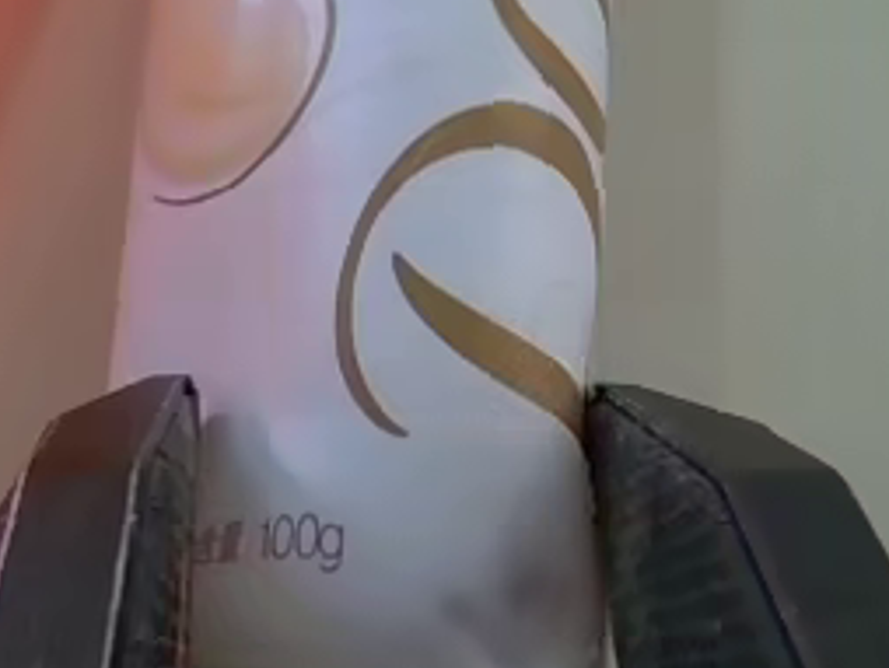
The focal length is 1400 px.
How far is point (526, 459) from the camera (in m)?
0.091
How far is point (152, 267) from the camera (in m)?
0.109
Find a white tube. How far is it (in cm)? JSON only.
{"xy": [365, 201], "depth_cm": 9.7}
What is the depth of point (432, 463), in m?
0.091
